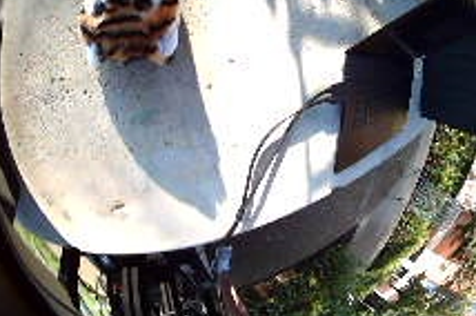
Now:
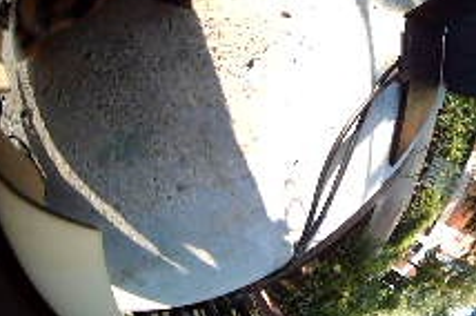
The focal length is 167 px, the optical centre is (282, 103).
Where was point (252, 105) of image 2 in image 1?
[206, 106]
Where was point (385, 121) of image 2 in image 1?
[323, 133]
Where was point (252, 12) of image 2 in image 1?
[210, 58]
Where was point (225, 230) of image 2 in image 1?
[184, 181]
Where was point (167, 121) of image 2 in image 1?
[163, 108]
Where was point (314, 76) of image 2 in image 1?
[247, 94]
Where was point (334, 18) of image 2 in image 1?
[266, 59]
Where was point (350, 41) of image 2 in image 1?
[280, 73]
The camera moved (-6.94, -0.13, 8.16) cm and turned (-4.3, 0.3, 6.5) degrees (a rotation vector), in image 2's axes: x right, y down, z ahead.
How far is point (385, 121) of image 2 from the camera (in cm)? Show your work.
Match in image 1: (323, 133)
Lens distortion: too large to triangulate
Estimated depth ≈ 21.4 cm
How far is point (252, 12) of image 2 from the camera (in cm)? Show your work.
Match in image 1: (210, 58)
Lens distortion: too large to triangulate
Estimated depth ≈ 8.7 cm
